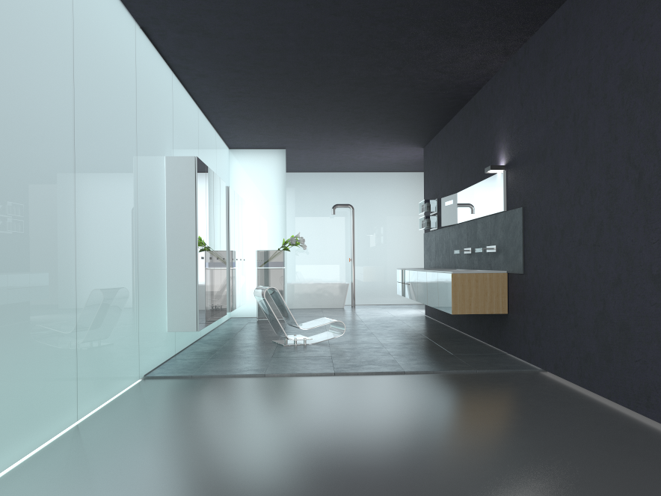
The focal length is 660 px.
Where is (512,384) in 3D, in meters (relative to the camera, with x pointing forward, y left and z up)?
(6.55, -1.82, -1.36)

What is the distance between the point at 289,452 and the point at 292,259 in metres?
14.5

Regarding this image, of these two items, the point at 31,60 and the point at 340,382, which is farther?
the point at 340,382

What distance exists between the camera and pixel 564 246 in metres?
6.64

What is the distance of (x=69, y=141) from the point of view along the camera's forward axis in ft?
16.8

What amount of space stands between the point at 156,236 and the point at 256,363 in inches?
75.7

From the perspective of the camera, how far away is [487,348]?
360 inches

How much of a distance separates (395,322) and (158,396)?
7754 millimetres

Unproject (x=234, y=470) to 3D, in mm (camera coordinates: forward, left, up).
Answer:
(3935, 572, -1324)

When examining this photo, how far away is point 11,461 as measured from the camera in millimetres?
4056

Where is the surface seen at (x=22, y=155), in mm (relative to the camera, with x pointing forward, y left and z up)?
(4307, 1965, 586)

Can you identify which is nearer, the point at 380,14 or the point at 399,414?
the point at 399,414

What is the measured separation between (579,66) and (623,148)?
1.26 metres

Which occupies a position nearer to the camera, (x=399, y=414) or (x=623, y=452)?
(x=623, y=452)

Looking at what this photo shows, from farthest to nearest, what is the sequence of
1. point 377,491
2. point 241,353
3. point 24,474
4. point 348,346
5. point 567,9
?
point 348,346, point 241,353, point 567,9, point 24,474, point 377,491

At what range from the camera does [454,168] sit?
38.8 feet

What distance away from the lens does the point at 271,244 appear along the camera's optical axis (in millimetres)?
14918

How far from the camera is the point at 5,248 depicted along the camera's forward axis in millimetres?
4037

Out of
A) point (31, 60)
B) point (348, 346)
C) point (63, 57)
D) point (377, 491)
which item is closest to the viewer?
point (377, 491)

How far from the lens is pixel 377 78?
936 centimetres

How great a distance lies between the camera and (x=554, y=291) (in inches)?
272

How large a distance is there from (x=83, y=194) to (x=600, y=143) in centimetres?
441

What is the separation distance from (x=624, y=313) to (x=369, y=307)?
12.7 meters
